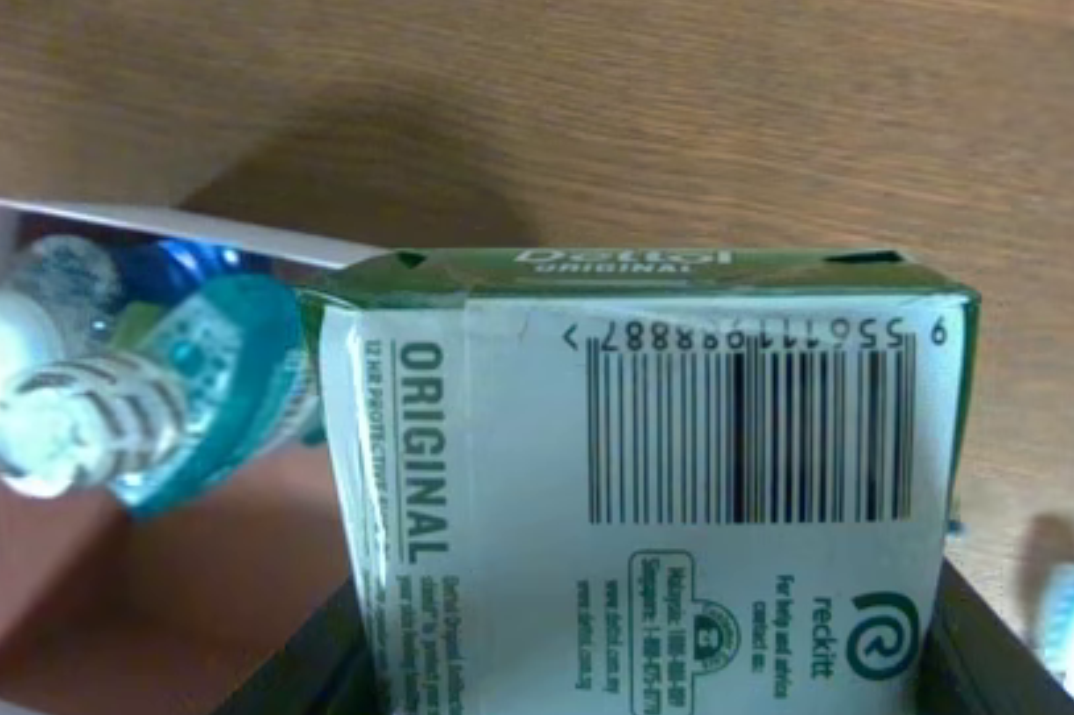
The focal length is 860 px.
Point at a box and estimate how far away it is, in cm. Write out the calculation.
Location: (650, 426)
Opposite edges: (344, 502), (948, 502)
Size in pixels = 948 − 344 = 604 px
Physical size ≈ 4.8 cm
Distance = focal length × physical size / size in pixels = 860 × 4.8 / 604 = 6.8 cm
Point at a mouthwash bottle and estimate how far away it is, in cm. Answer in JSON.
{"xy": [138, 420], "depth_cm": 20.8}
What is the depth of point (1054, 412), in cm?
32.8
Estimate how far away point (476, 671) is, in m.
0.069
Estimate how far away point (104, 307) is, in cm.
28.1
